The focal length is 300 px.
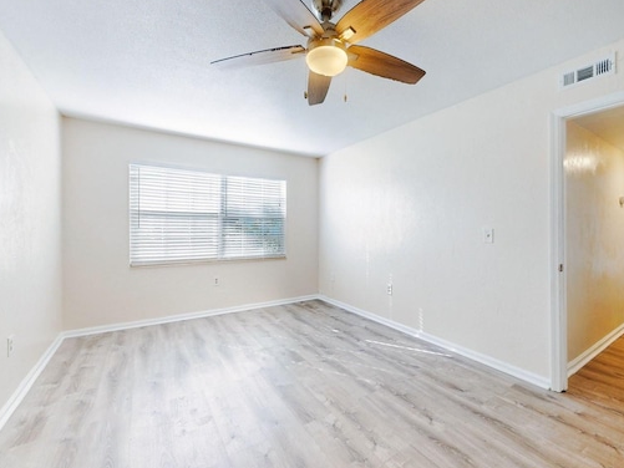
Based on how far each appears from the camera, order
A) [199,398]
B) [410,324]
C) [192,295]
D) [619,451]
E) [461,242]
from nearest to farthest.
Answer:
[619,451] → [199,398] → [461,242] → [410,324] → [192,295]

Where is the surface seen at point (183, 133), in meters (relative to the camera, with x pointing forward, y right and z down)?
(3.84, -1.60, -1.27)

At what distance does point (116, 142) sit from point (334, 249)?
316 cm

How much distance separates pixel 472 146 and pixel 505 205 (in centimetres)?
64

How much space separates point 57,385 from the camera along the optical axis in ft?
7.86

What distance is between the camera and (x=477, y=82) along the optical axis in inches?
93.9

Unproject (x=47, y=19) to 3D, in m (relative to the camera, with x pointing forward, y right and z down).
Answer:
(1.81, -1.54, -1.27)

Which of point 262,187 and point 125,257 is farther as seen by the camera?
point 262,187

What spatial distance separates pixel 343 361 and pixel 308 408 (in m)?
0.76

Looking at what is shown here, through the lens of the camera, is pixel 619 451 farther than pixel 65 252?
No

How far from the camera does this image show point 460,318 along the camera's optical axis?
283 centimetres

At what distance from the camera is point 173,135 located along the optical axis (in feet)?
12.8

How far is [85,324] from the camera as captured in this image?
3.51 meters

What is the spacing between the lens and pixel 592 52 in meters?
1.90

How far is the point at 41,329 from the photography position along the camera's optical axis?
2718 mm

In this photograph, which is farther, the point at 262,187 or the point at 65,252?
the point at 262,187

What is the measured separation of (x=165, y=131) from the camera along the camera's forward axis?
12.4 ft

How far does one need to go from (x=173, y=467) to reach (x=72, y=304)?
2.74 metres

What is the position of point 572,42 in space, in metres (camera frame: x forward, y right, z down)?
(1.83, 1.69, -1.24)

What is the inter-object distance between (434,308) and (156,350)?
2.82m

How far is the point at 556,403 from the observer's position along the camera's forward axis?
6.53 ft

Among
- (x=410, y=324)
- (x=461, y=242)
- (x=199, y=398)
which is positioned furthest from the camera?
(x=410, y=324)

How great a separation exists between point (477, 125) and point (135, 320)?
4309 millimetres
